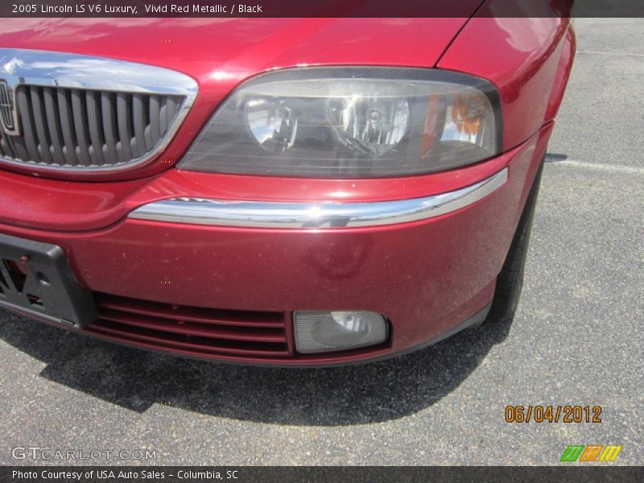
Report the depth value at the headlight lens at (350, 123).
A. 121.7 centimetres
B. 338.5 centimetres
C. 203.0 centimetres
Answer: A
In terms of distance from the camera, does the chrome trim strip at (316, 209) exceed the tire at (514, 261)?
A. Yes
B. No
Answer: B
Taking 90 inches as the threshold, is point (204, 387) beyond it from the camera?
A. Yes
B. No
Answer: B
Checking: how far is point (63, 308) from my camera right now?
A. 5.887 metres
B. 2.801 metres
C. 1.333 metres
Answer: C
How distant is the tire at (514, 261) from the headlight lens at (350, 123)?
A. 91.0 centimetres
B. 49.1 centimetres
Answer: B
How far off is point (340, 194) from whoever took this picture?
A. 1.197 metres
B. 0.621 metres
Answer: A
